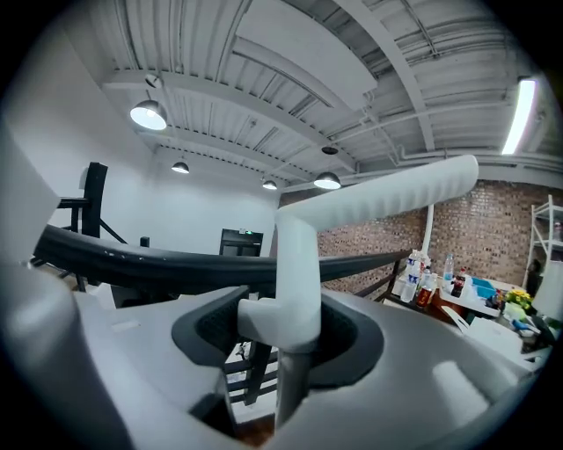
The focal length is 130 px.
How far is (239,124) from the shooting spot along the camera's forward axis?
8.404ft

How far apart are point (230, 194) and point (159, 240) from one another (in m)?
3.272

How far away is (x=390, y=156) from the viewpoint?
1.972 m

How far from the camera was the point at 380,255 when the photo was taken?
689 millimetres

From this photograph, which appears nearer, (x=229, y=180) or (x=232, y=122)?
(x=232, y=122)

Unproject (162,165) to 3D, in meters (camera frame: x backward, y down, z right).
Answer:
(-3.741, -2.049, -4.241)

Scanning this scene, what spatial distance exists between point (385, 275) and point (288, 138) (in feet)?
12.474

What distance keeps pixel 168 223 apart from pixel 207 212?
1.539 m

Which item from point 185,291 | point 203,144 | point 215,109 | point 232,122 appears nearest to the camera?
point 185,291

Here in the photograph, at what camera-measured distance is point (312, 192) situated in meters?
4.684

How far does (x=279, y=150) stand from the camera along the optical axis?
3.590 metres

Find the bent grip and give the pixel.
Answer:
(378,197)

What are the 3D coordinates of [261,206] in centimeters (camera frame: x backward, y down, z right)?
(-583.2, -68.4, -73.1)

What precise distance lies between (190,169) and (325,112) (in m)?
4.777

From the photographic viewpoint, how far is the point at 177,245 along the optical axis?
432.0cm

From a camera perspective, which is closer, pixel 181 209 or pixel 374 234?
pixel 374 234

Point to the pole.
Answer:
(296, 308)

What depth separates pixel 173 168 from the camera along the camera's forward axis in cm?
311.3

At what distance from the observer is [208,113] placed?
7.217ft
